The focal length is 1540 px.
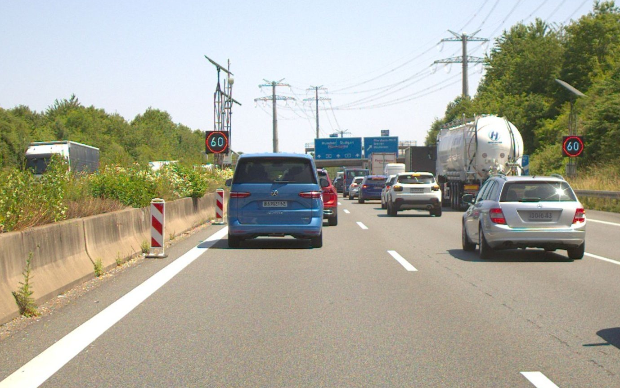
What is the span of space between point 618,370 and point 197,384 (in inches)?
128

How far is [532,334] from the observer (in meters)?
14.3

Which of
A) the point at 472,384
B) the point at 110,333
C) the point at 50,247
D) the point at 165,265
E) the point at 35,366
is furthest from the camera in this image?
the point at 165,265

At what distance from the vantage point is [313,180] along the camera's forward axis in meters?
29.8

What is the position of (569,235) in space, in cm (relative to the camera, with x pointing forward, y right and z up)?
(2521, 424, -67)

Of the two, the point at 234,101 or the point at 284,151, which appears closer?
the point at 284,151

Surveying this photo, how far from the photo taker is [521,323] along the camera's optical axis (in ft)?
50.4

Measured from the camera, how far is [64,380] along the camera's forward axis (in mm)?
11026

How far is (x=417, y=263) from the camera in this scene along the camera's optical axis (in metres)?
25.1

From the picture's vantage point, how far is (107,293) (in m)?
18.6

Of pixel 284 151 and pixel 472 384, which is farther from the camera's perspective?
pixel 284 151

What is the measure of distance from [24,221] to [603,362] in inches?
286

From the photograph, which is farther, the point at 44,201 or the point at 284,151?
the point at 284,151

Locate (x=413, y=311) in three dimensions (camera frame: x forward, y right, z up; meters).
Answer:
(16.74, 1.12, -1.27)

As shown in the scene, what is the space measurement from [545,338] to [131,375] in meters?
4.27

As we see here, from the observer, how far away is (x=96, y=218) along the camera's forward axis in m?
22.0

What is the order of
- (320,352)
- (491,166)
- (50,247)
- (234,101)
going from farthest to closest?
(234,101), (491,166), (50,247), (320,352)

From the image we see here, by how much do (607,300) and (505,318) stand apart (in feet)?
8.85

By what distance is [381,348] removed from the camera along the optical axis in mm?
13216

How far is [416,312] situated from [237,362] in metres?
4.67

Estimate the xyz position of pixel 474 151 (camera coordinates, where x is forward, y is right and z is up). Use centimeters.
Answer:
(6150, 656, 170)

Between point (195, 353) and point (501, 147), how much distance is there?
48.6 metres

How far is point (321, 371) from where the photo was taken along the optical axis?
11.7 m
